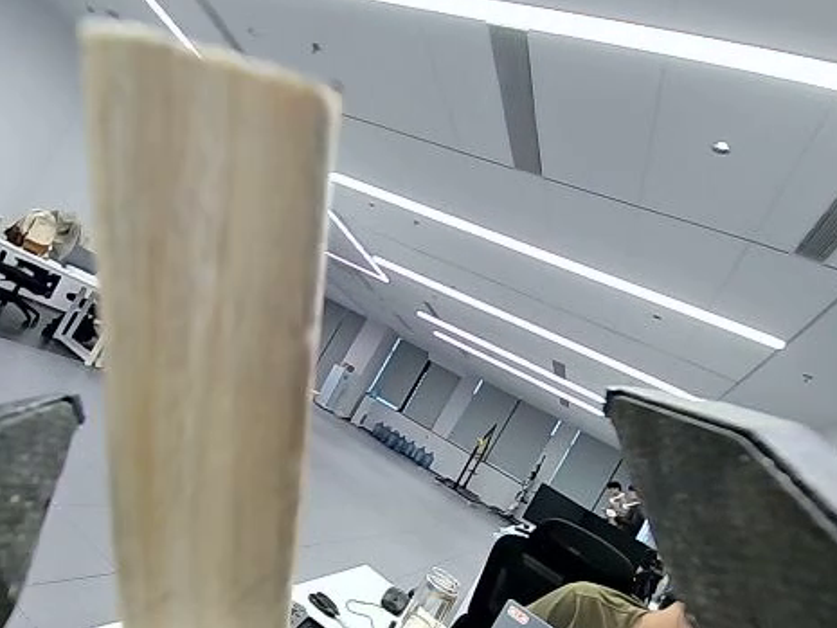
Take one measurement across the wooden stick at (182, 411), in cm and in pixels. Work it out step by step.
Actual span ≈ 2.5 cm
Edge pixels: (106, 416), (309, 403)
Apparent span = √((309 - 106)² + (416 - 403)²) = 203 px
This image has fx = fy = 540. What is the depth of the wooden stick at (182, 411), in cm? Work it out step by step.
Distance from the camera = focal length · actual span / apparent span = 540 · 2.5 / 203 = 6.7 cm
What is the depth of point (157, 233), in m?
0.062
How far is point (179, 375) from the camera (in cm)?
6.6
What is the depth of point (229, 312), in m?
0.065
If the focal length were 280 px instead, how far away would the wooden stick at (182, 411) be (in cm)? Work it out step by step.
Distance from the camera = focal length · actual span / apparent span = 280 · 2.5 / 203 = 3.4 cm
